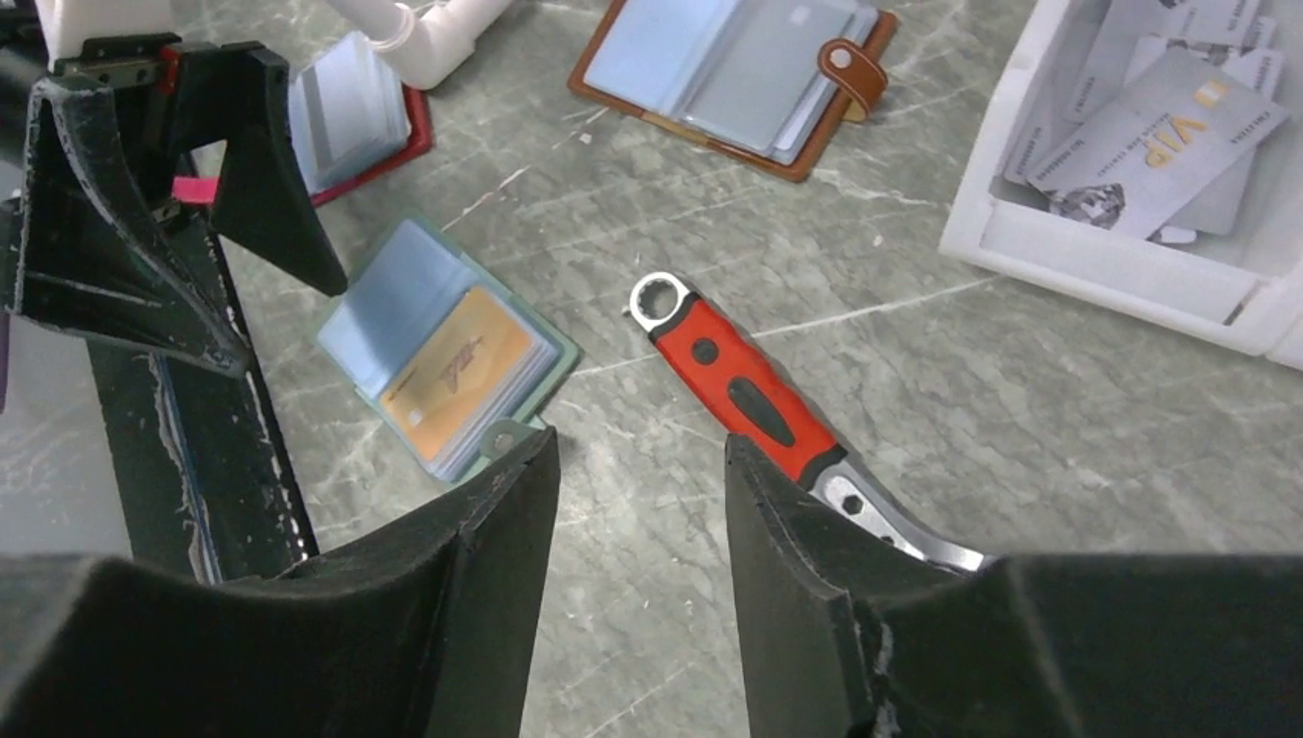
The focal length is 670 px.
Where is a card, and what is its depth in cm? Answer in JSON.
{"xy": [1186, 122], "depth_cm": 28.1}
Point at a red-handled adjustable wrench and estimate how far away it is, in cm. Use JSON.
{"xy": [721, 365], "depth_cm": 31.6}
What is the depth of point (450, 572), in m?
0.078
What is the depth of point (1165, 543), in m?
0.260
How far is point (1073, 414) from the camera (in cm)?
28.0
